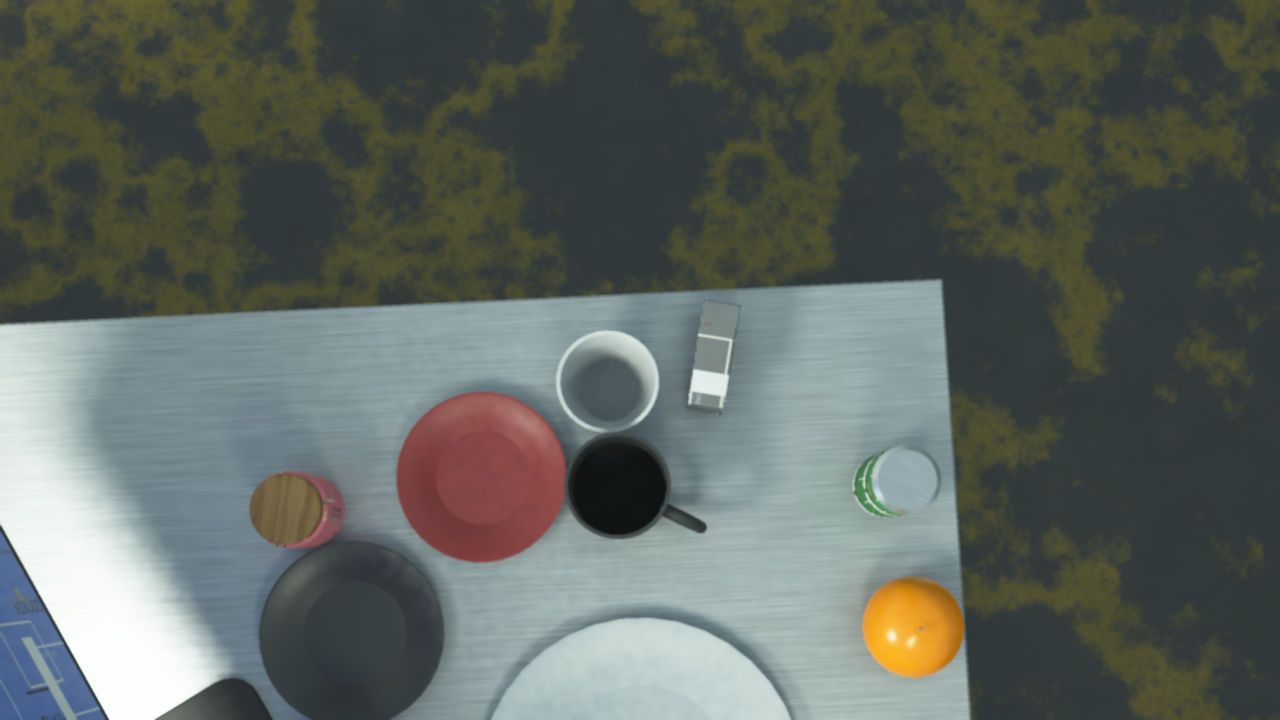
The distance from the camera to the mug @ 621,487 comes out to 1.48 metres.
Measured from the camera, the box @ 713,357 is 1.42 metres away.
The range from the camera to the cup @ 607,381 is 1.49 metres.
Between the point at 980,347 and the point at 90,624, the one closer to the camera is the point at 90,624.
